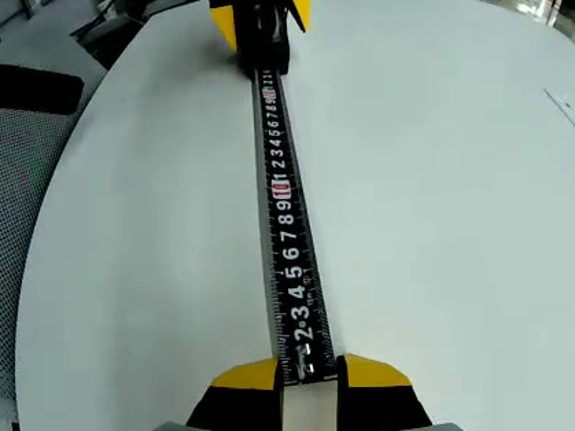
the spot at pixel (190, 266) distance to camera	15.8 cm
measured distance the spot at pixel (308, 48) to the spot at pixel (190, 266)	24.9 cm
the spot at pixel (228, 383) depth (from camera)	8.0 cm
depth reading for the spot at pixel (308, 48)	27.3 cm
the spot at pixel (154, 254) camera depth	16.4 cm
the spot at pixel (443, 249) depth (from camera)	14.9 cm
